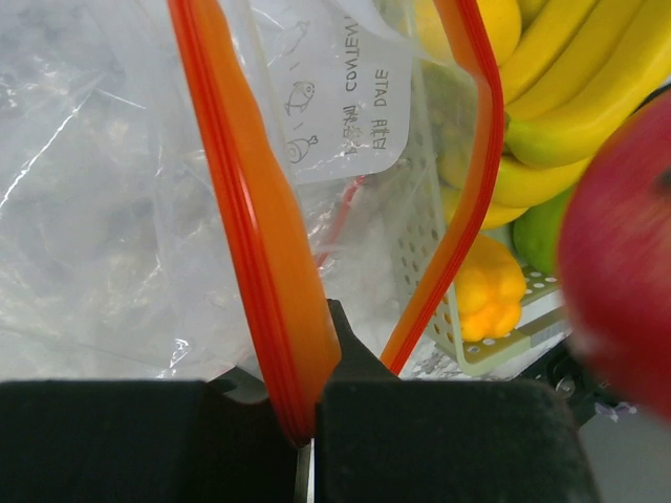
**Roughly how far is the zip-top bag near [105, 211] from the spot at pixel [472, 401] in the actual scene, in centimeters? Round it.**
26

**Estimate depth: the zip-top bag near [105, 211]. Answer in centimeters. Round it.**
24

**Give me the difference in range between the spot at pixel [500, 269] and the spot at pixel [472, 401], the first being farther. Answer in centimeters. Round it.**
23

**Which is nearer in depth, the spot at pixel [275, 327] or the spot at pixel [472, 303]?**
spot at pixel [275, 327]

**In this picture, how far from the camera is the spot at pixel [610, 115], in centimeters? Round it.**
25

